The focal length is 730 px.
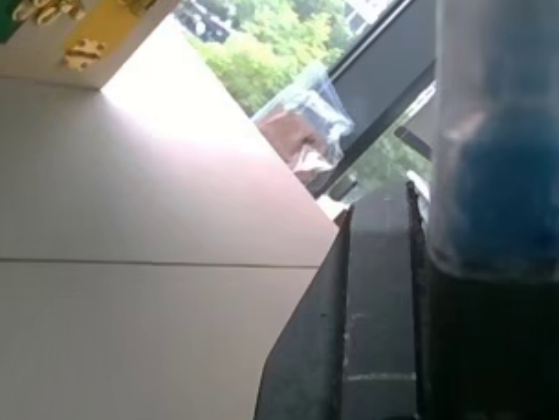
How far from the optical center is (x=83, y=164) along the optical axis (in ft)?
1.325

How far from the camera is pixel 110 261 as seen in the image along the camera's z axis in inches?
13.88

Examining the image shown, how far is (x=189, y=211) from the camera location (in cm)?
45.7

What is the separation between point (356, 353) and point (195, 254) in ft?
1.172

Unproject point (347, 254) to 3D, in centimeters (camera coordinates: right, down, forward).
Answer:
(0.7, 0.5, 7.8)

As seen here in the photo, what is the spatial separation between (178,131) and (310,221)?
139 mm

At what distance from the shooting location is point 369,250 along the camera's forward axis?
2.99 inches

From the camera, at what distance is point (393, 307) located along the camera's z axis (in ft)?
0.226

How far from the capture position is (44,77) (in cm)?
42.9

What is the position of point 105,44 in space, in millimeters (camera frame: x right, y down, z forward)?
(-102, -98, 442)

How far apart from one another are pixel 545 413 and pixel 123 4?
0.396 m

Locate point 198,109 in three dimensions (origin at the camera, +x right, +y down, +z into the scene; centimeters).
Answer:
(-6.6, -8.5, 62.0)

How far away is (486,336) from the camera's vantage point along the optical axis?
0.060m

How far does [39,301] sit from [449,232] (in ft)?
0.848

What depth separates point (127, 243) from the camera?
376mm

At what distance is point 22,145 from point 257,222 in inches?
7.56

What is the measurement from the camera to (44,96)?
42.9 cm
